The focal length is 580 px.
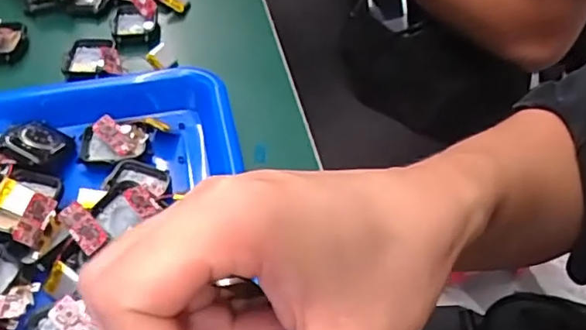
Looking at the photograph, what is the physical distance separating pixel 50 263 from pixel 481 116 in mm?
520

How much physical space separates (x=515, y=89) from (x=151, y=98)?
0.44 metres

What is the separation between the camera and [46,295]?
30.5 cm

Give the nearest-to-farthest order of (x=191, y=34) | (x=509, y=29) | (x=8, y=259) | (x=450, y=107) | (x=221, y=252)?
(x=221, y=252), (x=8, y=259), (x=191, y=34), (x=509, y=29), (x=450, y=107)

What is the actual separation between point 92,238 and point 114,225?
0.02m

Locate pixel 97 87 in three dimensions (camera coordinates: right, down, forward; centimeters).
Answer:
(-13.7, -5.4, 39.6)

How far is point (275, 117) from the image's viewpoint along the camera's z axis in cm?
43.8

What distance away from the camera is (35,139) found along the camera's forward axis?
35.6 centimetres

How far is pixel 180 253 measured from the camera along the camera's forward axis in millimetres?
154

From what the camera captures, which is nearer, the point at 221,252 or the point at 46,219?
the point at 221,252

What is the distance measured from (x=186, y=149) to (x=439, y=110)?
364mm

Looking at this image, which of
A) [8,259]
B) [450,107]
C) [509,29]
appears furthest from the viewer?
[450,107]

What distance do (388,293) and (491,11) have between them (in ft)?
1.37

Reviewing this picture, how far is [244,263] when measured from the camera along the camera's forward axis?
0.523 feet

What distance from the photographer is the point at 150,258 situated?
0.15 meters

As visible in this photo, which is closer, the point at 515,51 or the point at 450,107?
the point at 515,51

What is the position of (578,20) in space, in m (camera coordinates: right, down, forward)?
(0.250, -0.127, 0.519)

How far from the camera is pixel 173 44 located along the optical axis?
46.6cm

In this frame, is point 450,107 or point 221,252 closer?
point 221,252

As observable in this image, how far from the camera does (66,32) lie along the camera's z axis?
49.3 cm

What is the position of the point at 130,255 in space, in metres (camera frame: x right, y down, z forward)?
(-0.045, 0.025, 0.158)

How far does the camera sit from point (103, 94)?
40.2 centimetres

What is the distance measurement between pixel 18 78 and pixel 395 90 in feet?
1.26
